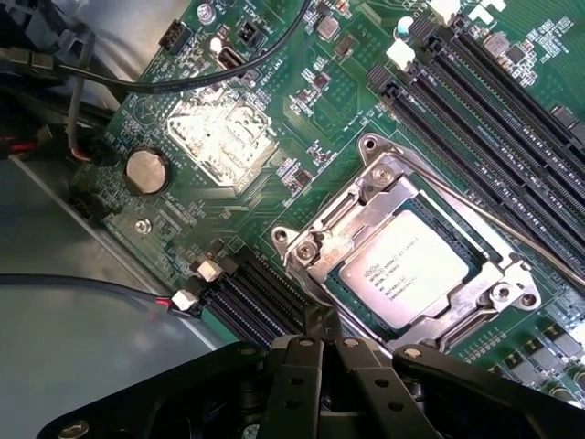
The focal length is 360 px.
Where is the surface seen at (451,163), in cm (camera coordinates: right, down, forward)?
(6.2, -2.4, 14.0)

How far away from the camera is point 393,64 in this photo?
13.3 centimetres

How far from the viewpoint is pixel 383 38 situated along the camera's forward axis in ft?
0.462

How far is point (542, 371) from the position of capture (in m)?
0.154

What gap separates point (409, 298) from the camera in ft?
0.504

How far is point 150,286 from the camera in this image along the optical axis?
0.584 ft

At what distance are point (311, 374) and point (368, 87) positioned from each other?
0.112m

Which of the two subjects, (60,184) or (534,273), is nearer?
(534,273)

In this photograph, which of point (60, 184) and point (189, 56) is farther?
point (60, 184)

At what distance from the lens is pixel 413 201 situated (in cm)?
14.7

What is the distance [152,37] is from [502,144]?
164 mm

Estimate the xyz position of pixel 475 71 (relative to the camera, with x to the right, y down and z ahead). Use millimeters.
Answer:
(69, -57, 135)

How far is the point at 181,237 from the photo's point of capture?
0.177 meters

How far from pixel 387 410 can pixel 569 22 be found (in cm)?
14.7

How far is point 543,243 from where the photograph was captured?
0.470 feet

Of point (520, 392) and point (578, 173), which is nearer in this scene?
point (520, 392)

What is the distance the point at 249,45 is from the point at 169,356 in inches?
5.35
